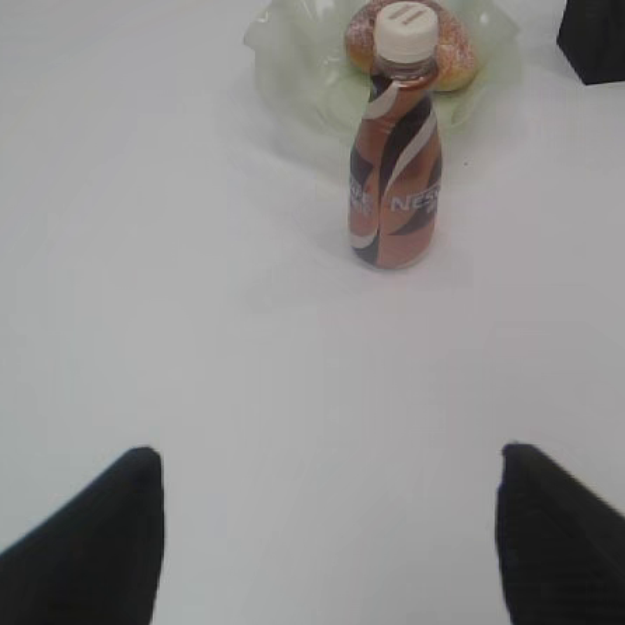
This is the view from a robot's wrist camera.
**Question:** Give me the range from the camera to the brown coffee bottle @ (393, 184). I need it in millimetres.
**Answer:** About 405 mm

**Question:** How far do I shift left or right to line up with the brown coffee bottle @ (393, 184) (millimetres)?
**Answer:** Right: 40 mm

